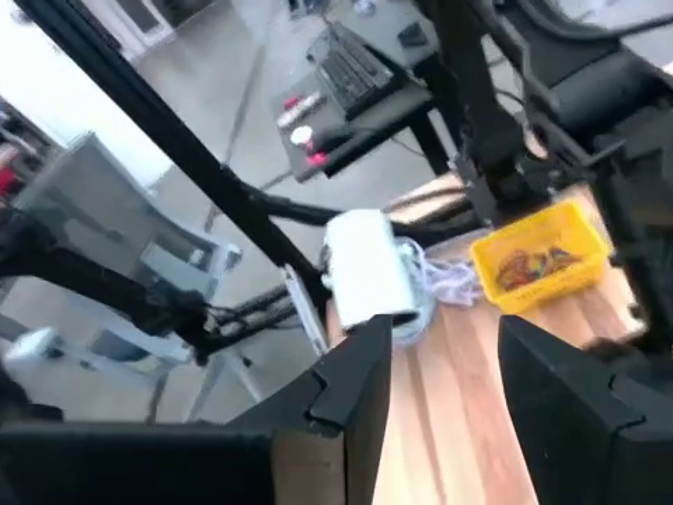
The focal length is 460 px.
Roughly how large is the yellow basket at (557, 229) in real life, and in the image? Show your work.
Real span ≈ 15.8 cm
Edges: (481, 284), (598, 233)
Apparent span = sqrt((598 - 481)^2 + (284 - 233)^2) = 128 px
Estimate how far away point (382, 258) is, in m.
0.596
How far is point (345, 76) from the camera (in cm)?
120.7
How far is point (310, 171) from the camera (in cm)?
101.0
